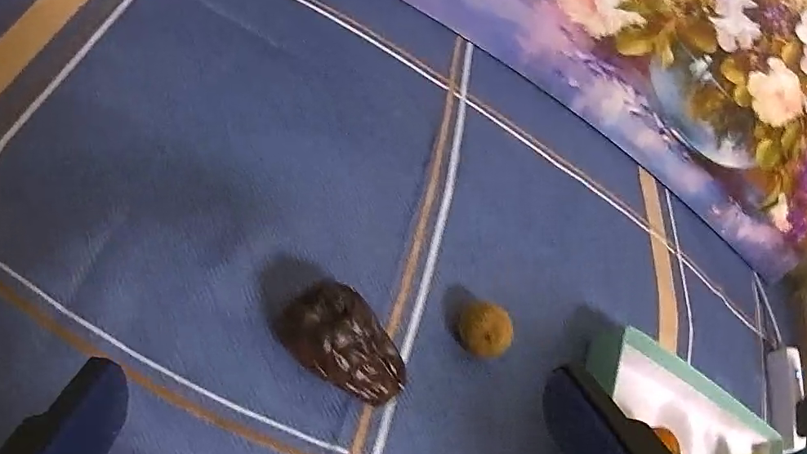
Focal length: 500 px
In the camera's view, which way would the small yellow-brown fruit seen at (483, 323) need to slide to line up with the dark wrinkled fruit seen at (329, 327): right or left?
left
Shifting the small yellow-brown fruit seen at (483, 323) which way, right or left in the camera view, would widen the horizontal gap between it and the dark wrinkled fruit seen at (329, 327)?
right
